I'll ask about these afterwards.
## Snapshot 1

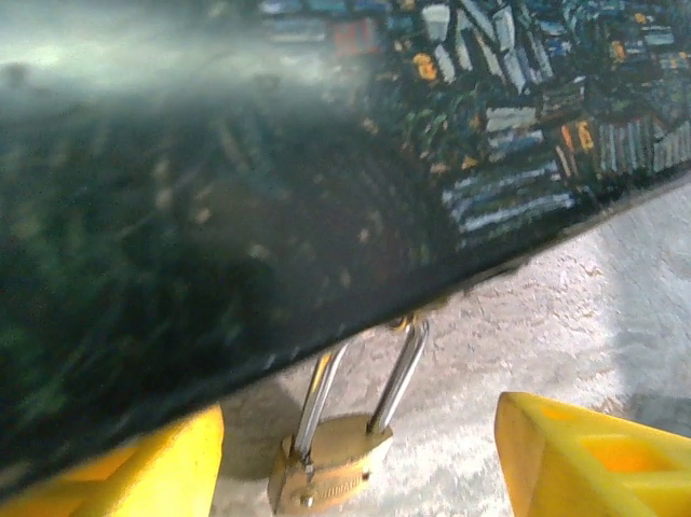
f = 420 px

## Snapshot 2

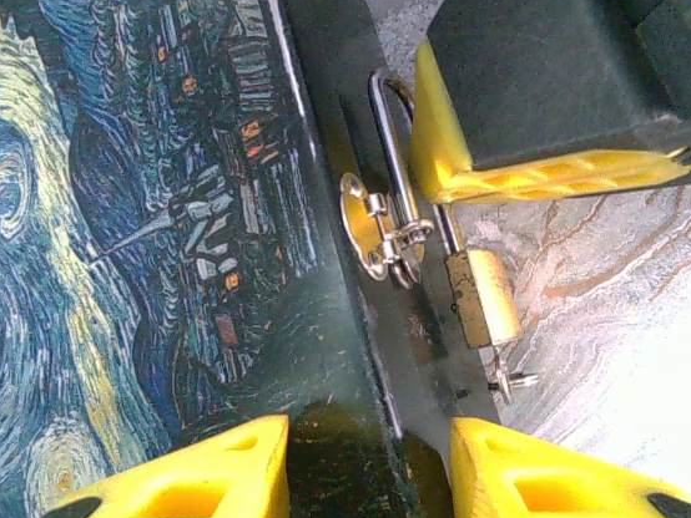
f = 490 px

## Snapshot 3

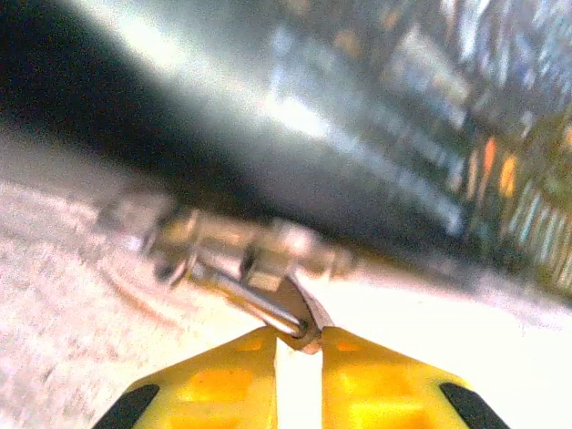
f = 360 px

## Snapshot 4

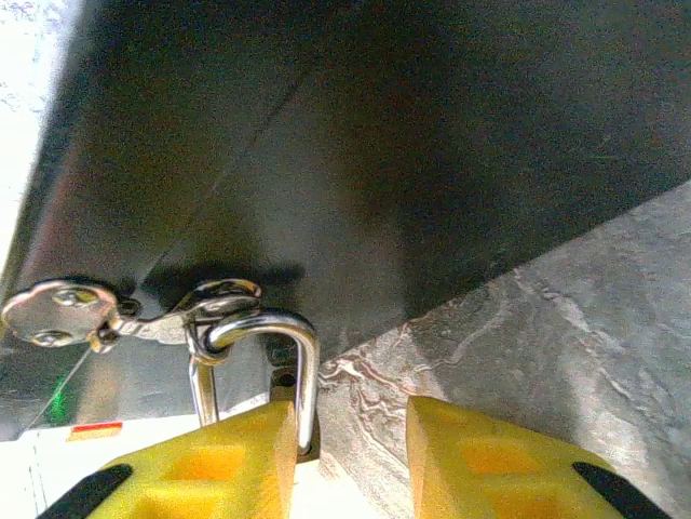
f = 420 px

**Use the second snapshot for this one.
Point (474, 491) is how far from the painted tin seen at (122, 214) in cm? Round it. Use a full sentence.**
The actual distance between the painted tin seen at (122, 214) and point (474, 491) is close to 10 centimeters.

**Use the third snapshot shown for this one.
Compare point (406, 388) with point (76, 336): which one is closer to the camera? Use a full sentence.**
Of point (406, 388) and point (76, 336), the shallower in depth is point (406, 388).

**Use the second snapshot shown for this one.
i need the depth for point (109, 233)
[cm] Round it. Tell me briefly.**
Point (109, 233) appears at a camera distance of 12 centimeters.

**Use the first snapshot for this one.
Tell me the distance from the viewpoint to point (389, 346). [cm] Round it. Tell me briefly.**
The camera is separated from point (389, 346) by 14 centimeters.

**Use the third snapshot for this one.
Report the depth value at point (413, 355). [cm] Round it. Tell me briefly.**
Looking through the camera, point (413, 355) is about 17 centimeters away.

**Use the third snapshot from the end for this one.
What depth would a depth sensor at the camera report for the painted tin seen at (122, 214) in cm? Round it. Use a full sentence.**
The distance between the lens and the painted tin seen at (122, 214) is 12 centimeters.

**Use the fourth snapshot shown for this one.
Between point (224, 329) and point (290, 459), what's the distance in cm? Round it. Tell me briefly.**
Straight-line distance, point (224, 329) to point (290, 459): 3 centimeters.

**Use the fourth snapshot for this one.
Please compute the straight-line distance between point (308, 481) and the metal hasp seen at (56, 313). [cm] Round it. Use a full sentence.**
The vector from point (308, 481) to the metal hasp seen at (56, 313) has a length of 10 centimeters.

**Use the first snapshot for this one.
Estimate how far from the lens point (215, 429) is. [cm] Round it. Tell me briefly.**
The camera is separated from point (215, 429) by 9 centimeters.

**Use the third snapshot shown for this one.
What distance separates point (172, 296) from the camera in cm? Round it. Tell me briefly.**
Looking through the camera, point (172, 296) is about 11 centimeters away.

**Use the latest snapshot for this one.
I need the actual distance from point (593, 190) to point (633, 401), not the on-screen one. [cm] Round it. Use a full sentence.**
In the real scene, point (593, 190) and point (633, 401) are separated by 4 centimeters, point to point.

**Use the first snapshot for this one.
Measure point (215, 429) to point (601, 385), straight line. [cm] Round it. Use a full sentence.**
The direct distance between point (215, 429) and point (601, 385) works out to 17 centimeters.

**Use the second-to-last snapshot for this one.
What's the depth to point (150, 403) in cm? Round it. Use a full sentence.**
Judging by eye, point (150, 403) is 6 centimeters from the camera.

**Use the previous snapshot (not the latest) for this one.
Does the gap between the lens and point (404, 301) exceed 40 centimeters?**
No.

